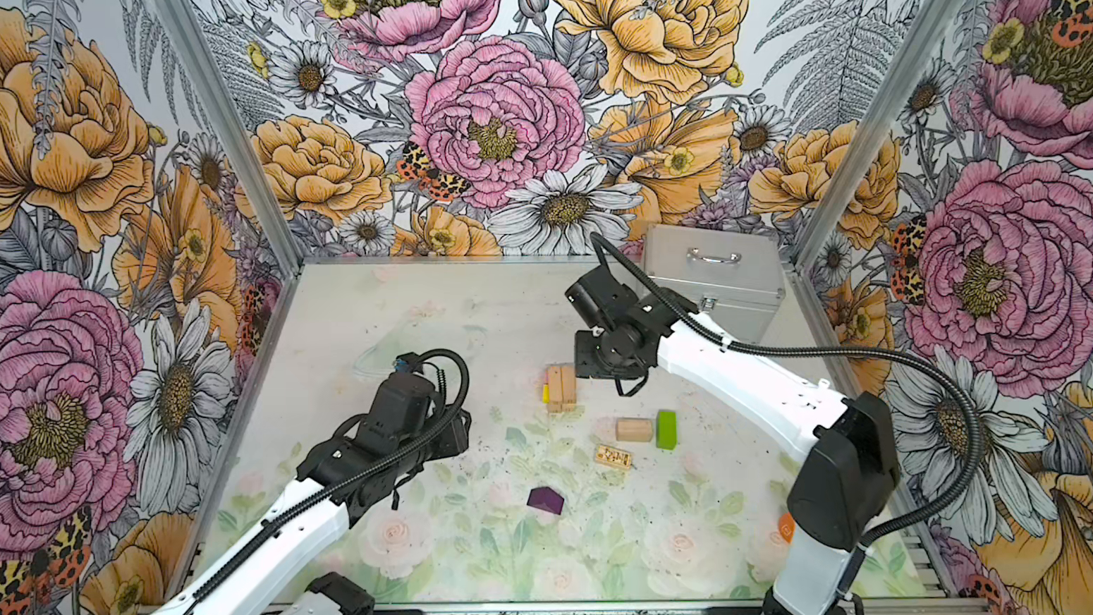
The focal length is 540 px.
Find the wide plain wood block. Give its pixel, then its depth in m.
(628, 429), 0.935 m
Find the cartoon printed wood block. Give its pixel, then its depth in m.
(614, 458), 0.917 m
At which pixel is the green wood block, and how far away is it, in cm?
(667, 423), 94.5 cm
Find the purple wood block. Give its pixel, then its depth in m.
(549, 501), 0.877 m
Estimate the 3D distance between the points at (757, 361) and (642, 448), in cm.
44.7
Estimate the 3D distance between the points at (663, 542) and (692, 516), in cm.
6.8
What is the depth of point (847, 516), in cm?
46.8
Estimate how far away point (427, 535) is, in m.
0.845
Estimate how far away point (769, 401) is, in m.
0.507
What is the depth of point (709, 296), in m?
1.001
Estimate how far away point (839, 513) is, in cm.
47.1
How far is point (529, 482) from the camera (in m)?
0.910
